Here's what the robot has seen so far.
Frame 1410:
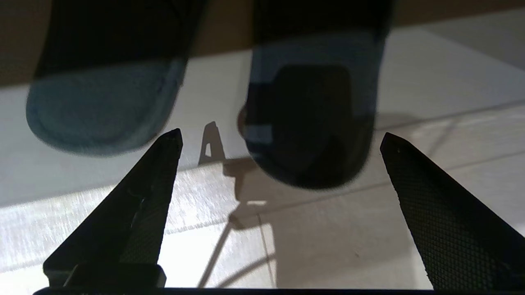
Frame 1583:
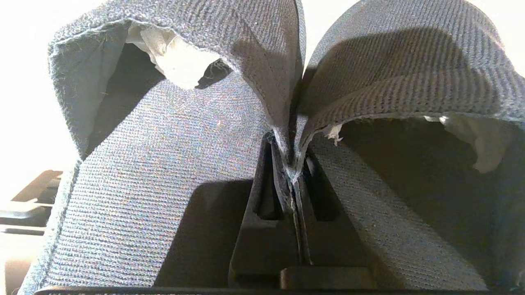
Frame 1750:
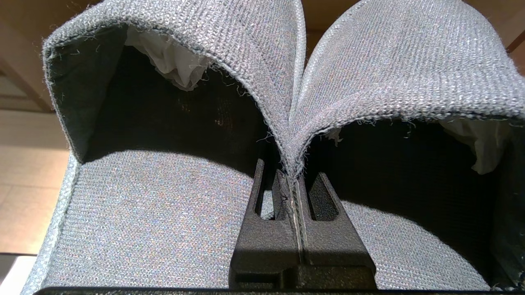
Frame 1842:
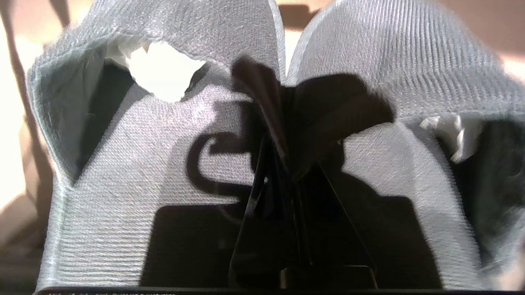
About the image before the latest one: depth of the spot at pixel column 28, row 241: 0.654 metres
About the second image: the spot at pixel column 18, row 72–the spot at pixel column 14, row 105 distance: 0.066 metres
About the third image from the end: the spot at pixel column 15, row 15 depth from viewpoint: 0.481 metres
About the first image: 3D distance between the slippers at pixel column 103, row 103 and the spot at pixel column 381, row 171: 0.254 metres
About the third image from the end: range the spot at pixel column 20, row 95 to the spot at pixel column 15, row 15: 0.146 metres
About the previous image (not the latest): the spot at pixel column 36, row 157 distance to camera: 0.763 metres
